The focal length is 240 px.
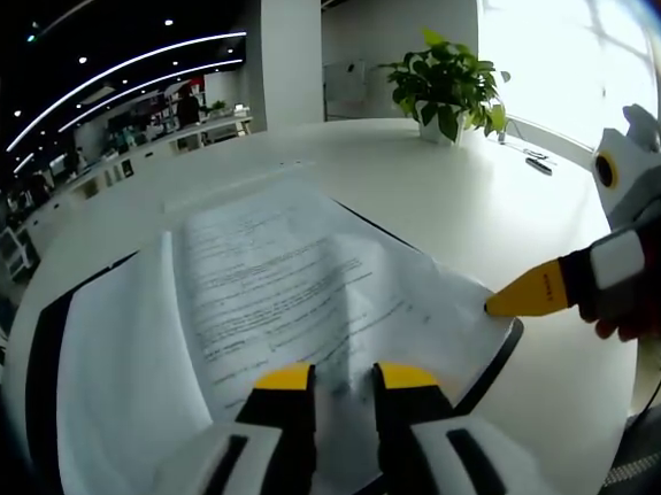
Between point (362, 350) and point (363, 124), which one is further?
point (363, 124)

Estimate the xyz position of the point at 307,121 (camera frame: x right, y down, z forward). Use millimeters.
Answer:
(-295, -1551, 2682)

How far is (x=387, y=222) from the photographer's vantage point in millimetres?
255

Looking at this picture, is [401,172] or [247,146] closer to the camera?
[401,172]

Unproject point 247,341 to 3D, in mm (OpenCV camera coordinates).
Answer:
(-51, 56, 133)

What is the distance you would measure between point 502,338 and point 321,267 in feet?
0.47

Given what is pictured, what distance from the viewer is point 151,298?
6.47 inches

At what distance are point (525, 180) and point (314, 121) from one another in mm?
2814

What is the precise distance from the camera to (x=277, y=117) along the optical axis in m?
2.44

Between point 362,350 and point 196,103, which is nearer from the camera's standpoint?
point 362,350

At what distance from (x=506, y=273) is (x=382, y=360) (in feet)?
0.49

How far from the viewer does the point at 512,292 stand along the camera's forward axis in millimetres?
101

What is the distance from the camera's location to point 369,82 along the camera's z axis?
2537 millimetres

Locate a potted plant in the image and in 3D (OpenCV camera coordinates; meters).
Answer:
(445, 89), at (0.294, -0.421, 0.484)

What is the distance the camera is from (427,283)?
0.16m

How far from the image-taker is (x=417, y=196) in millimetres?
307

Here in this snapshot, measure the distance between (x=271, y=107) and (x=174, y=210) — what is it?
2.54 m

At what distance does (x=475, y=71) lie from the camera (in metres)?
0.45
